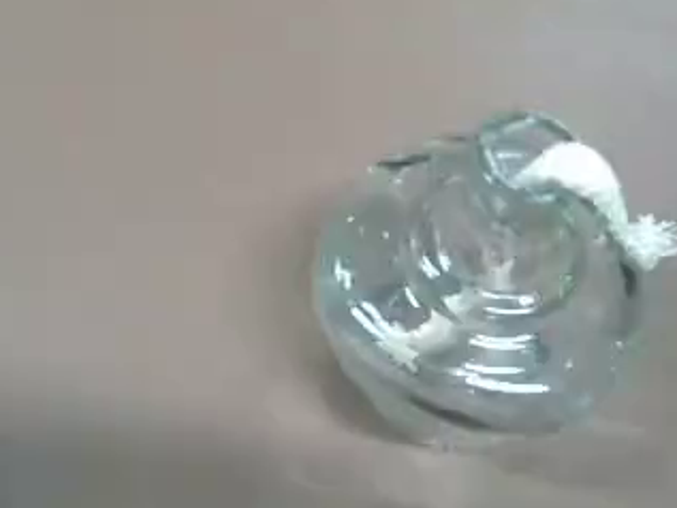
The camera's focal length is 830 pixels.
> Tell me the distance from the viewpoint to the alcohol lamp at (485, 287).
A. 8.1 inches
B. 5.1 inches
A
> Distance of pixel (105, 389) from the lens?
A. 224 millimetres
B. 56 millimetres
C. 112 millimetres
A
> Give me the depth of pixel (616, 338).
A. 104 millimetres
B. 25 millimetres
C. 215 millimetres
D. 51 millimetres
C
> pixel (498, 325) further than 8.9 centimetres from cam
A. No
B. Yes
B
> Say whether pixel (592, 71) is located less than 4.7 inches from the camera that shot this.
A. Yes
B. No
B
